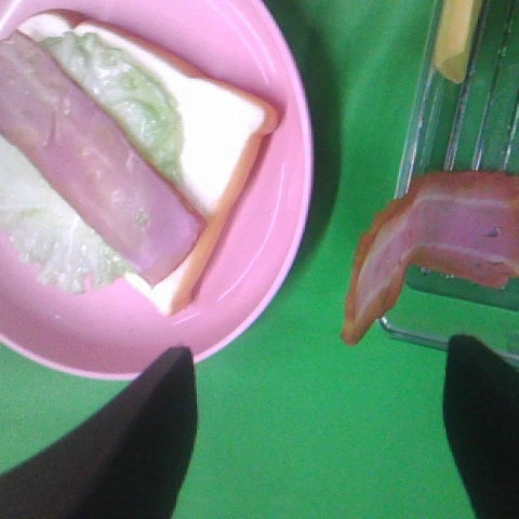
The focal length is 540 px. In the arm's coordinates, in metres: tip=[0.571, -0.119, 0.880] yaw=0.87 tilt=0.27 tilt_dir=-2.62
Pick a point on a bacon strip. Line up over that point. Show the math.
Bacon strip: at (79, 148)
Spot straight below the gripper: (349, 298)
Gap right in the picture: about -0.136 m
Gap up in the picture: about 0.034 m
Picture right, in the arm's axes = (cos(yaw), sin(yaw)) = (cos(0.87), sin(0.87)) = (0.645, 0.764)
Picture up, in the arm's axes = (-sin(yaw), cos(yaw)) = (-0.764, 0.645)
Move = gap right * picture right + gap up * picture up = -0.136 * (0.645, 0.764) + 0.034 * (-0.764, 0.645) = (-0.114, -0.082) m
Goal = tip + move = (0.571, -0.119) + (-0.114, -0.082) = (0.457, -0.201) m
Distance to move = sqrt((-0.114)^2 + (-0.082)^2) = 0.140 m
Lined up before the move (within 0.02 m)? 0.140 >= 0.02, so no
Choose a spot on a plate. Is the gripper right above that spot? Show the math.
Plate: at (103, 334)
Spot straight below the gripper: (349, 298)
Gap right in the picture: about -0.138 m
Gap up in the picture: about -0.061 m
Picture right, in the arm's axes = (cos(yaw), sin(yaw)) = (cos(0.87), sin(0.87)) = (0.645, 0.764)
Picture up, in the arm's axes = (-sin(yaw), cos(yaw)) = (-0.764, 0.645)
Move = gap right * picture right + gap up * picture up = -0.138 * (0.645, 0.764) + (-0.061) * (-0.764, 0.645) = (-0.042, -0.145) m
Goal = tip + move = (0.571, -0.119) + (-0.042, -0.145) = (0.529, -0.264) m
Distance to move = sqrt((-0.042)^2 + (-0.145)^2) = 0.151 m
Lined up (within 0.02 m)? 0.151 >= 0.02, so no
